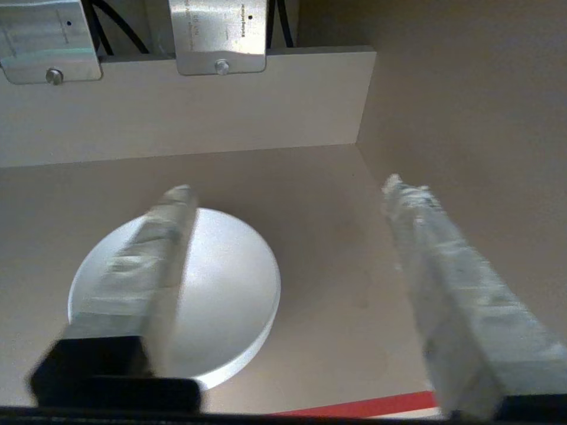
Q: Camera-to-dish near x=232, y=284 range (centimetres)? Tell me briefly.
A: Estimated at 25.8 centimeters.
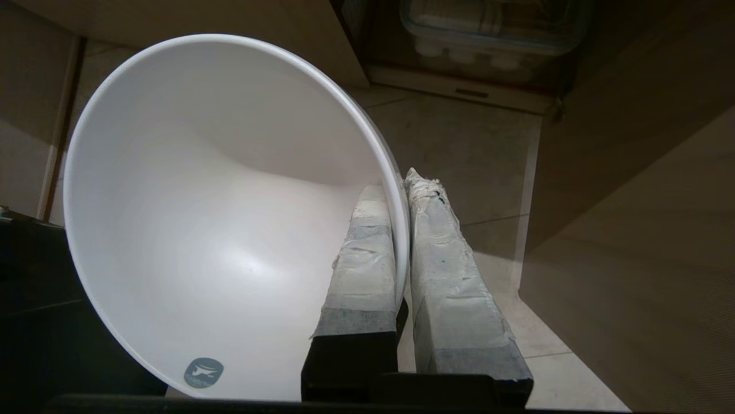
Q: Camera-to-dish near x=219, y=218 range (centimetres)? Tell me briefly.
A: Estimated at 16.3 centimeters.
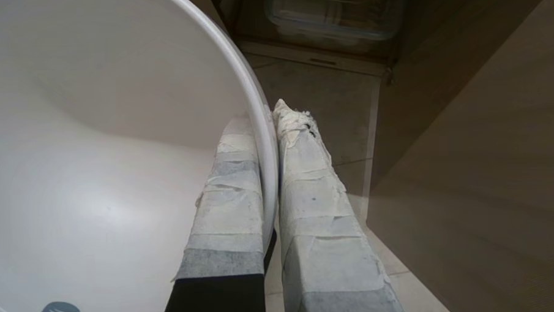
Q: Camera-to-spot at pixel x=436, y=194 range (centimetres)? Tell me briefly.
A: Estimated at 62.4 centimeters.
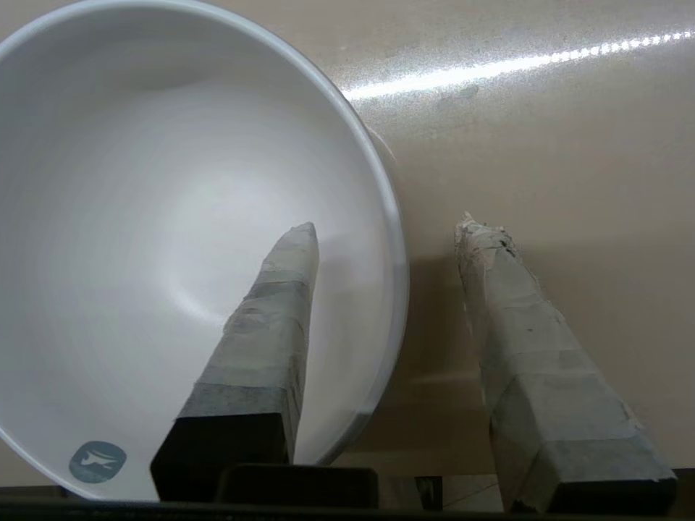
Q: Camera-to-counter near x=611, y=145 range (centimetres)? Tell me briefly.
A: Estimated at 13.5 centimeters.
